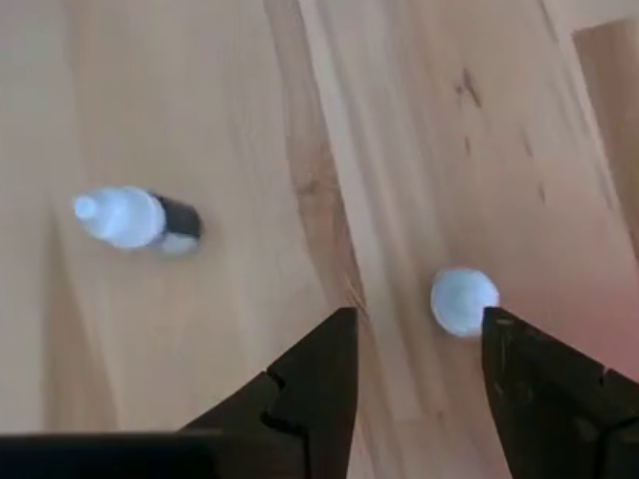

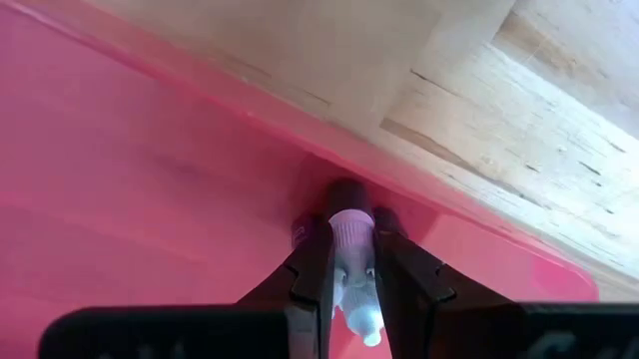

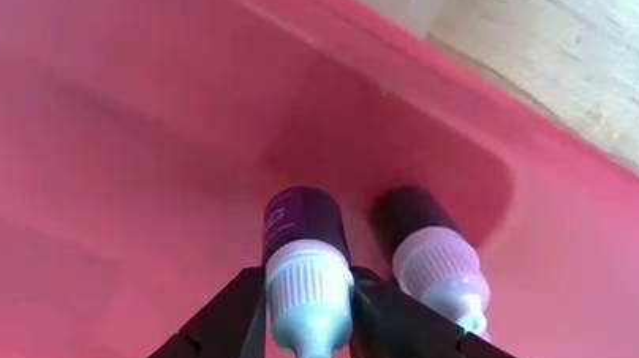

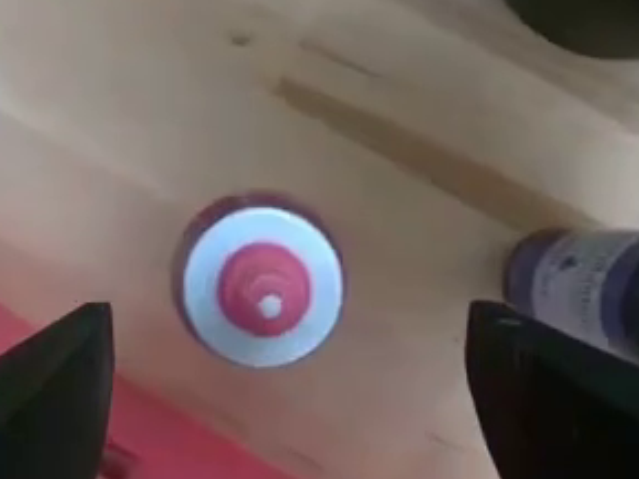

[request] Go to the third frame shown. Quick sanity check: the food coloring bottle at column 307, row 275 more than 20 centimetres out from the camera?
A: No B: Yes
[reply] A
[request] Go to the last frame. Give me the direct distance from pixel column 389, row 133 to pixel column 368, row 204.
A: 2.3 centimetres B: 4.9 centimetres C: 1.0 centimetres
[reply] A
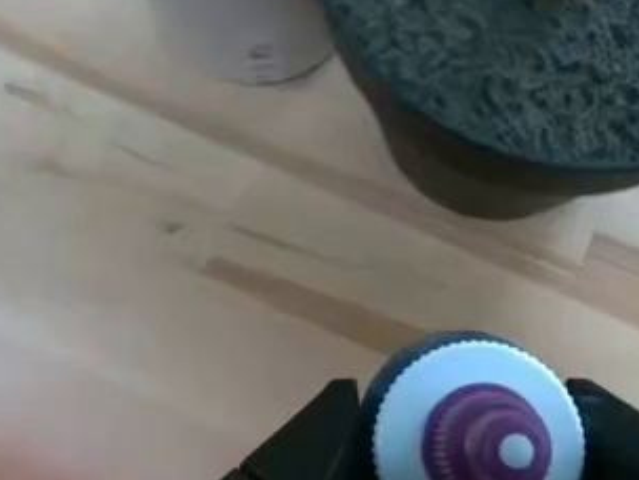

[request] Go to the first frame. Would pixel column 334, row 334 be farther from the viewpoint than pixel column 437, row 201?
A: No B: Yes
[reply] A
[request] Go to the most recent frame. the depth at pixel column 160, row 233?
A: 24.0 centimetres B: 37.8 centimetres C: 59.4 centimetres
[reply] A
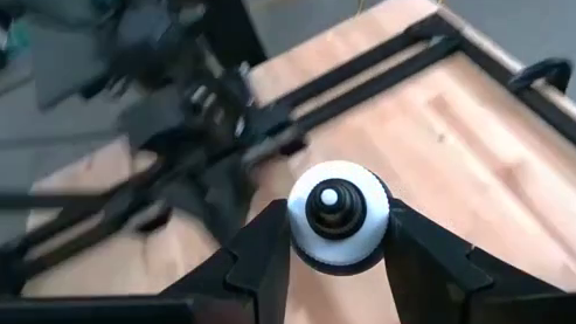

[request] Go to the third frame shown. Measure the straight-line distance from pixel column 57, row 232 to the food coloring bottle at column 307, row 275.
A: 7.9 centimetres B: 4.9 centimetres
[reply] A
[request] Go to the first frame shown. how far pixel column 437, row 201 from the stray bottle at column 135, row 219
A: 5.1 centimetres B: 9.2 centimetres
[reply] B
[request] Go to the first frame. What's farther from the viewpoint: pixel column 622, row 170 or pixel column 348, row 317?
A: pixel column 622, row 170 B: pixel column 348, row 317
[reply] A
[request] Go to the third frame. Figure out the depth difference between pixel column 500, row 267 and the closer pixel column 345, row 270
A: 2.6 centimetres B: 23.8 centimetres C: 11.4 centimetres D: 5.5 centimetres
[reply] D
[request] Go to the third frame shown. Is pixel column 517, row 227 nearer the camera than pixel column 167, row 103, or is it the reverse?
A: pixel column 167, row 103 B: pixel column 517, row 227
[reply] A
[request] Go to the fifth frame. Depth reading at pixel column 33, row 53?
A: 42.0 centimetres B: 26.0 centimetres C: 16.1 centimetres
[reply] B
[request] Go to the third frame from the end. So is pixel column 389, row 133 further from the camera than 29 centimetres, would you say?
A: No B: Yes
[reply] A
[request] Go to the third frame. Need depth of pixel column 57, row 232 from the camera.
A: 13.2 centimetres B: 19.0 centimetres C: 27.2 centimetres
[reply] A
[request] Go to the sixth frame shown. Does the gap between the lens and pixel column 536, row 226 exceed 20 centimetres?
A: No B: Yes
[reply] B
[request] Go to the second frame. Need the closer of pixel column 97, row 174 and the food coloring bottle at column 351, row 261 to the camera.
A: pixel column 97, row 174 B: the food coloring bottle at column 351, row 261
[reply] B
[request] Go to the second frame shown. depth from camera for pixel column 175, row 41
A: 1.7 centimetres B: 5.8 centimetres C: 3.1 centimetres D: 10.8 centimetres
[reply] D
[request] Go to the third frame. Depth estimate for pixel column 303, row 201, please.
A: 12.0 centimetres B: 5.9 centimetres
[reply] A
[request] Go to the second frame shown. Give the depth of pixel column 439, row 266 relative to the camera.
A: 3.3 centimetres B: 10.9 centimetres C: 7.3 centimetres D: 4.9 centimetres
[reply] C
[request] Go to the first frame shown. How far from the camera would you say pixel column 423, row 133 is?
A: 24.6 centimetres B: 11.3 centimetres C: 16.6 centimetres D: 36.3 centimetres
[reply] C
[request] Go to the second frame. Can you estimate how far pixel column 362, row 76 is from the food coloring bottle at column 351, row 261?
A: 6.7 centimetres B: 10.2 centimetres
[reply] A
